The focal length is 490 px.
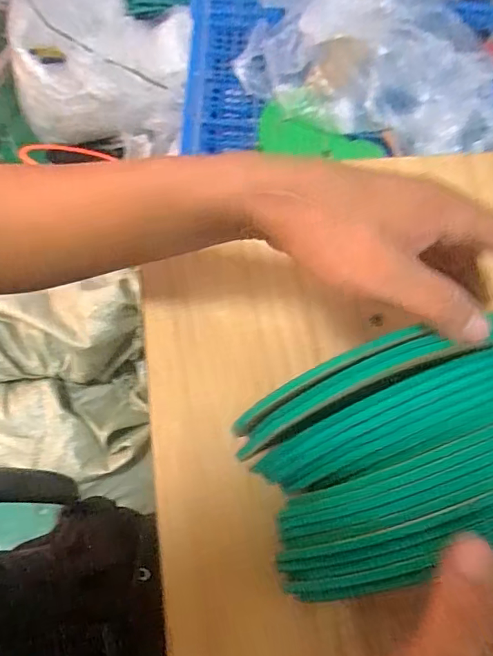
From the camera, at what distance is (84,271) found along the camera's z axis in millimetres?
303

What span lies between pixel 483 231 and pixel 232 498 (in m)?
0.20

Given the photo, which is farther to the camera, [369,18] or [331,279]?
[369,18]

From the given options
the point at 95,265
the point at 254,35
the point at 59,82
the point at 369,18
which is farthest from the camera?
the point at 59,82

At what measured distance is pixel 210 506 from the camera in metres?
0.29

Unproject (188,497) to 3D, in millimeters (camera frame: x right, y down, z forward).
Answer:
(-37, 105, 287)

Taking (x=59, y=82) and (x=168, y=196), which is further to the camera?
(x=59, y=82)

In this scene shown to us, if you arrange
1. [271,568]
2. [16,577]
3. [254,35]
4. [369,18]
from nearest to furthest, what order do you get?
[271,568] → [16,577] → [369,18] → [254,35]

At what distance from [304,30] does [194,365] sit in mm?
631

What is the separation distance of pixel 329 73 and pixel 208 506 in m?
0.64

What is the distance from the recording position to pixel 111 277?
75.2cm

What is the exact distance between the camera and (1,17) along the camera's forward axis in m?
1.52

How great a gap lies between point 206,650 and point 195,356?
0.575ft

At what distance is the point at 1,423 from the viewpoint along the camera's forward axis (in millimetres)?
807

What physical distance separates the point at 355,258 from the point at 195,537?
0.595 feet

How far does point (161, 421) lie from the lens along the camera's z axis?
30.6 centimetres

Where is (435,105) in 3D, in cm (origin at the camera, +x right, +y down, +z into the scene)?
(25.1, -29.5, 71.5)

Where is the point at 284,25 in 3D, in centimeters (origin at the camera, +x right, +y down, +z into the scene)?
(5.3, -46.3, 81.3)

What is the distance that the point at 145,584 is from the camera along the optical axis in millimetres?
415

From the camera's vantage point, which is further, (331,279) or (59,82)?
(59,82)

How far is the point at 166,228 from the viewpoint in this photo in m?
0.26

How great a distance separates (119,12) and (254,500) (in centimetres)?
174.1

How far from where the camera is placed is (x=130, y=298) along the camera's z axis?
2.363 feet
